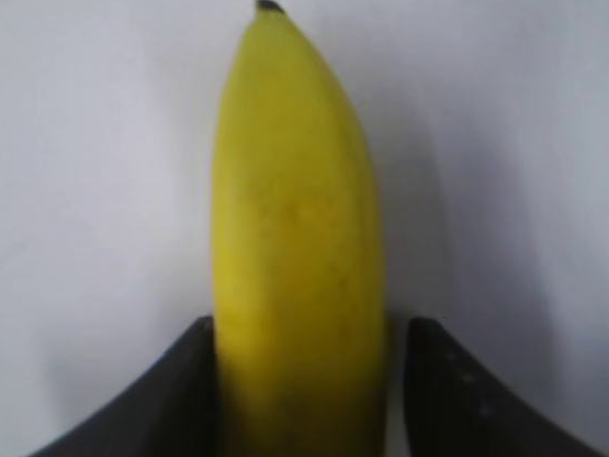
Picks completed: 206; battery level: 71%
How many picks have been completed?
206 picks have been completed.
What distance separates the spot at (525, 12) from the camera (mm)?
126 mm
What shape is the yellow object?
Long, narrowing to a tip
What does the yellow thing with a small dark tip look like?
It looks like a banana.
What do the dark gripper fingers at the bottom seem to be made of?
They seem to be made of black plastic or rubber.
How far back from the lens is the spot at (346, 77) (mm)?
131 mm
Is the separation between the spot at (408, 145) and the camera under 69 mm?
No
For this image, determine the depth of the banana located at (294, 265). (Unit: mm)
92 mm
